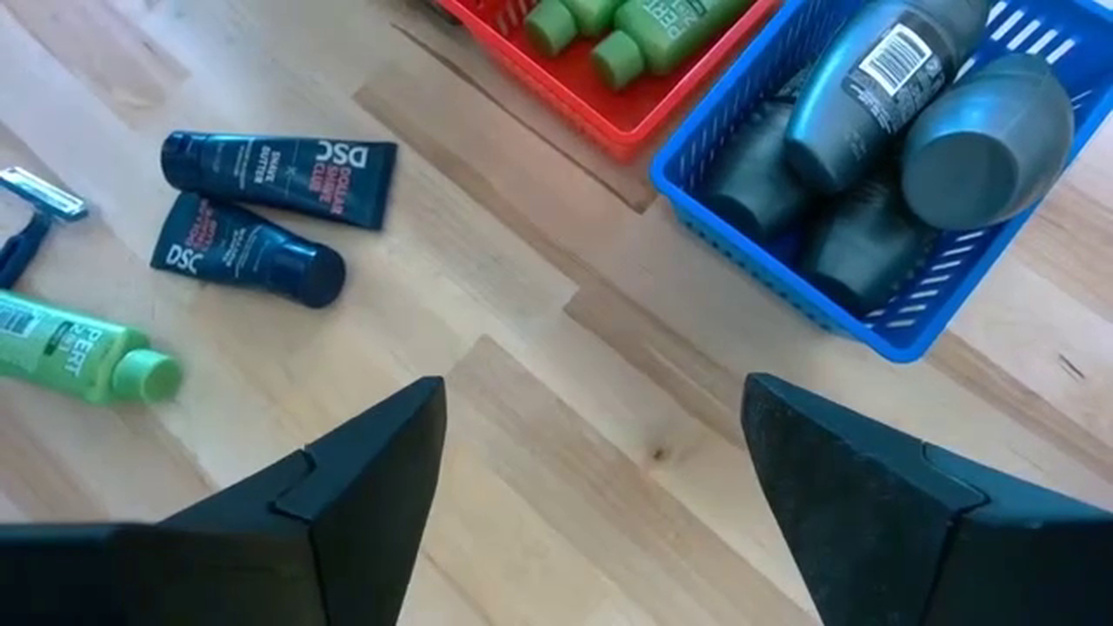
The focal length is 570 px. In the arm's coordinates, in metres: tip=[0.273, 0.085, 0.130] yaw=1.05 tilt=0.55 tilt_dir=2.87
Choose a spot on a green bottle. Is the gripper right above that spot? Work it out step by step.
Green bottle: at (79, 355)
Spot straight below the gripper: (627, 412)
Offset right in the image: about -0.242 m
Offset up in the image: about 0.024 m
Image right, in the arm's axes = (cos(yaw), sin(yaw)) = (cos(1.05), sin(1.05)) = (0.498, 0.867)
Image up, in the arm's axes = (-sin(yaw), cos(yaw)) = (-0.867, 0.498)
Move = offset right * image right + offset up * image up = -0.242 * (0.498, 0.867) + 0.024 * (-0.867, 0.498) = (-0.141, -0.198) m
New position = tip + move = (0.273, 0.085) + (-0.141, -0.198) = (0.132, -0.113) m
Length of the move = sqrt((-0.141)^2 + (-0.198)^2) = 0.243 m
Lined up (within 0.02 m)? 0.243 >= 0.02, so no
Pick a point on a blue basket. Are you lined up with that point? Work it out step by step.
Blue basket: at (1056, 28)
Spot straight below the gripper: (627, 412)
Offset right in the image: about 0.163 m
Offset up in the image: about 0.141 m
Image right, in the arm's axes = (cos(yaw), sin(yaw)) = (cos(1.05), sin(1.05)) = (0.498, 0.867)
Image up, in the arm's axes = (-sin(yaw), cos(yaw)) = (-0.867, 0.498)
Move = offset right * image right + offset up * image up = 0.163 * (0.498, 0.867) + 0.141 * (-0.867, 0.498) = (-0.041, 0.212) m
New position = tip + move = (0.273, 0.085) + (-0.041, 0.212) = (0.232, 0.297) m
Length of the move = sqrt((-0.041)^2 + 0.212^2) = 0.216 m
Lined up (within 0.02 m)? 0.216 >= 0.02, so no
